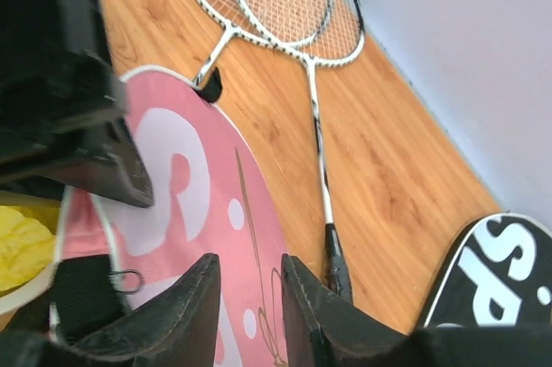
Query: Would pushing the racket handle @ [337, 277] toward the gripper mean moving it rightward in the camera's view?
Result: No.
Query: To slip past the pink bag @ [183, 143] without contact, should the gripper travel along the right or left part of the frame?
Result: Right.
